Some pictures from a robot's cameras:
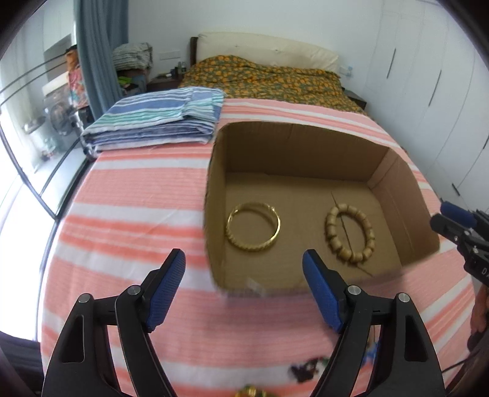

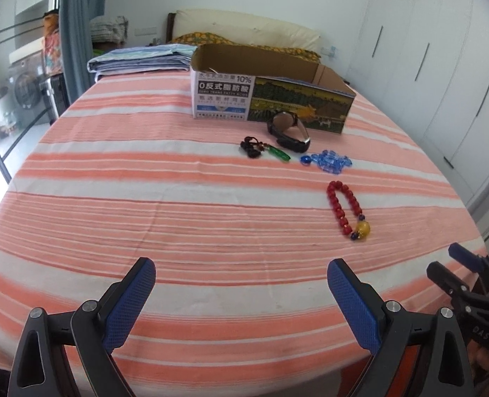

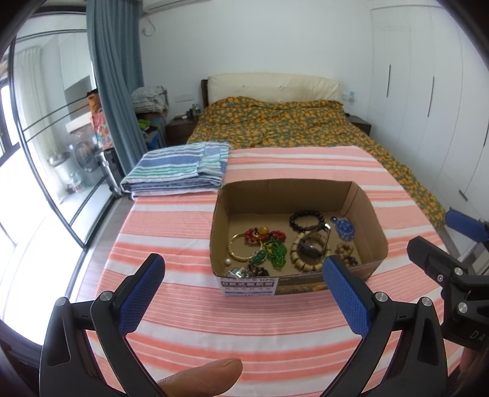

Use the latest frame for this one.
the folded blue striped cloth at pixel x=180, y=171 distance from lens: 51.0 cm.
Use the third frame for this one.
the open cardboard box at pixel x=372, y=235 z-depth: 29.7 cm.
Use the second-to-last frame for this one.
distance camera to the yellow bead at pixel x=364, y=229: 20.6 cm.
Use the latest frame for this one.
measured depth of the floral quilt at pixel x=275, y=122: 178.4 cm.
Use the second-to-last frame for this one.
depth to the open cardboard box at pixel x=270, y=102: 31.5 cm.
